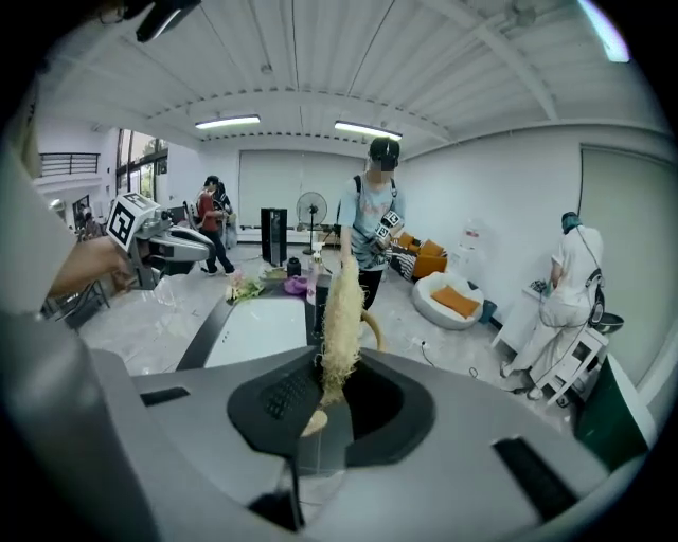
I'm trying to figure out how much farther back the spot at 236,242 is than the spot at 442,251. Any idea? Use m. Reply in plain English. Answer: The distance from the camera to the spot at 236,242 exceeds that to the spot at 442,251 by 1.37 m.
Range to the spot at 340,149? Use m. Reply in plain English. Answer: The range from the camera to the spot at 340,149 is 3.84 m.
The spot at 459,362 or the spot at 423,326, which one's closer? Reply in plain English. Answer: Between the spot at 423,326 and the spot at 459,362, the one closer to the camera is the spot at 459,362.
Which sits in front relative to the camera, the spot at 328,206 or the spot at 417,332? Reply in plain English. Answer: Checking the spot at 328,206 against the spot at 417,332, the one with less depth is the spot at 417,332.
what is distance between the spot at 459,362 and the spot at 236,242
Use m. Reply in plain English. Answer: Going straight from the spot at 459,362 to the spot at 236,242 covers 5.38 m.
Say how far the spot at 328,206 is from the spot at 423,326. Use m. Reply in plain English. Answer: The distance from the spot at 328,206 to the spot at 423,326 is 4.03 m.
